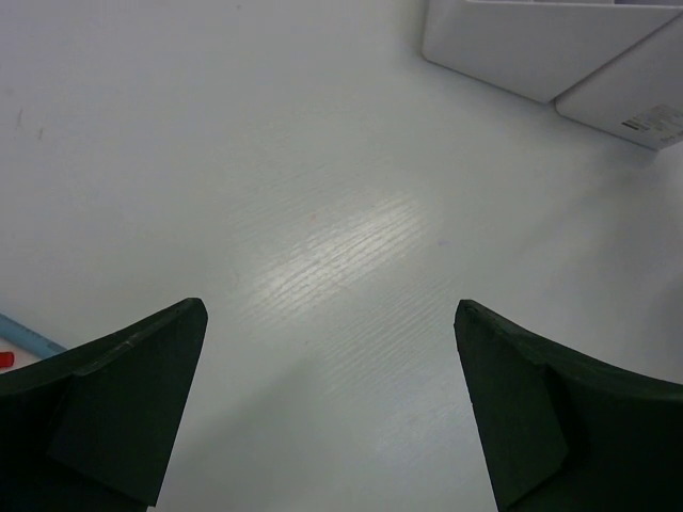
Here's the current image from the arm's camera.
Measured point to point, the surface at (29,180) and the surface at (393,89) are 281 mm apart.
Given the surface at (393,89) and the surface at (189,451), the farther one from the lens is the surface at (393,89).
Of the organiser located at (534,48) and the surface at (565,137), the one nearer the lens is the organiser located at (534,48).
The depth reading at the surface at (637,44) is 321 mm.
